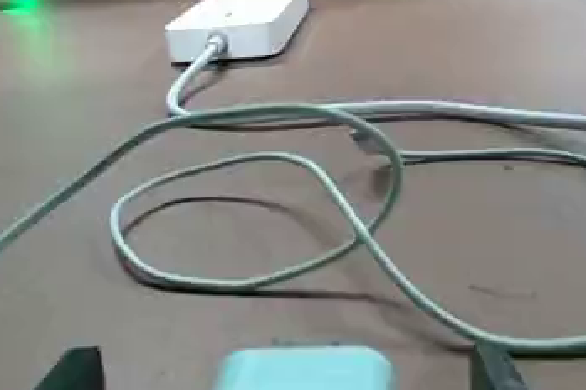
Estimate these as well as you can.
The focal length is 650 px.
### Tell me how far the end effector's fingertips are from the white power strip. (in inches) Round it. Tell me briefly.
14 inches in a straight line.

